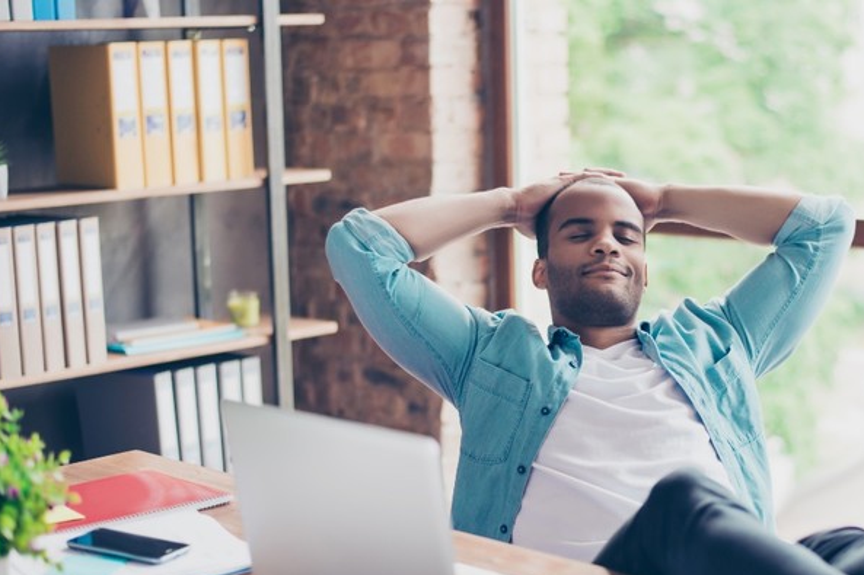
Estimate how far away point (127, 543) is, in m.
1.719
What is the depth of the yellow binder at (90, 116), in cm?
310.2
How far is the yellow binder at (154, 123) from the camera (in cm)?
314.5
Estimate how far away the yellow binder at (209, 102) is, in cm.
323.8
